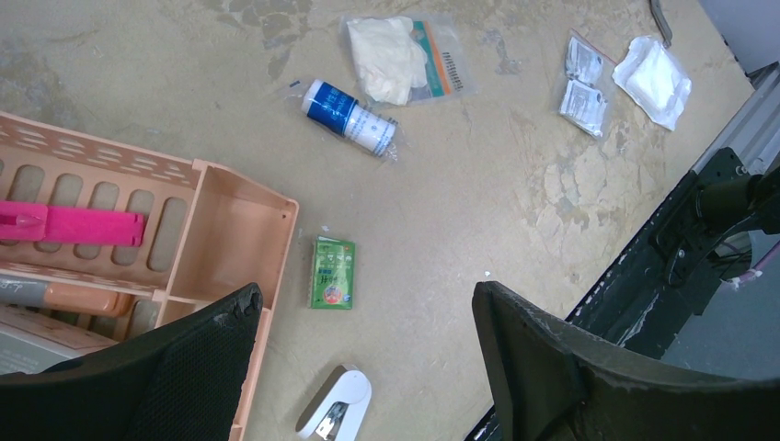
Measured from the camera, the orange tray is 318 mm away.
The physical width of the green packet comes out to 33 mm.
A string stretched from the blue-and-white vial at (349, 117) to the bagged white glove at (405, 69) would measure 86 mm.
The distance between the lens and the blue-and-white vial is 336 mm.
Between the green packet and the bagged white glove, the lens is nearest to the green packet.
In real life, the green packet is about 58 mm long.
